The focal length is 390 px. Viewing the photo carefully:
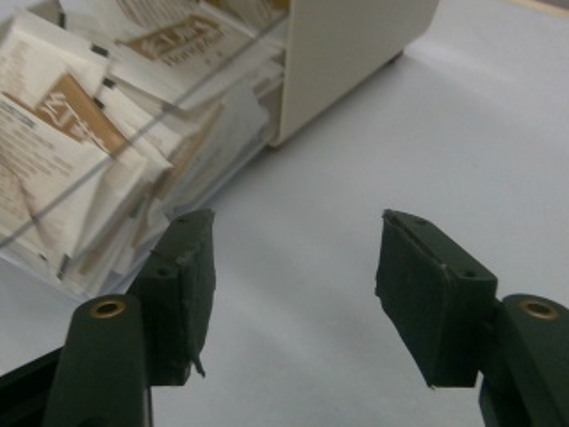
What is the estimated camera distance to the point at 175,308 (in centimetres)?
7.1

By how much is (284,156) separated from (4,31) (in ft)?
0.461

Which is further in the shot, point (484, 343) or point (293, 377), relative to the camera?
point (293, 377)

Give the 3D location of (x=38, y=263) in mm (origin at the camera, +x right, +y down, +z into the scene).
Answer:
(-86, 17, 129)

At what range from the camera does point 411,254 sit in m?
0.086

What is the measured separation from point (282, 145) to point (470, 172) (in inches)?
4.00

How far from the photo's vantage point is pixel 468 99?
252mm

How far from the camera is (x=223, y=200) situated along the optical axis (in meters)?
0.188

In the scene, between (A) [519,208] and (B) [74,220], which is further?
(A) [519,208]

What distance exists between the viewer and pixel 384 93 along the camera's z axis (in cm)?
24.9

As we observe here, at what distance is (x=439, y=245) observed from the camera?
0.082 meters

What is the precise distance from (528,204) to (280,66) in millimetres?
144

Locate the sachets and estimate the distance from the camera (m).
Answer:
[36, 133], 0.128 m

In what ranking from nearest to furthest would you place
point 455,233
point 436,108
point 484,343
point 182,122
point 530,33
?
point 484,343, point 182,122, point 455,233, point 436,108, point 530,33

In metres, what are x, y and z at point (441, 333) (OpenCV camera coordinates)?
(0.029, 0.022, 0.074)

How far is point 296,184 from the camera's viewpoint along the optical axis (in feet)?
0.651

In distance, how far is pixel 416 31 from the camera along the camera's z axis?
0.245 meters

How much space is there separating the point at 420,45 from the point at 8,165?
0.271m
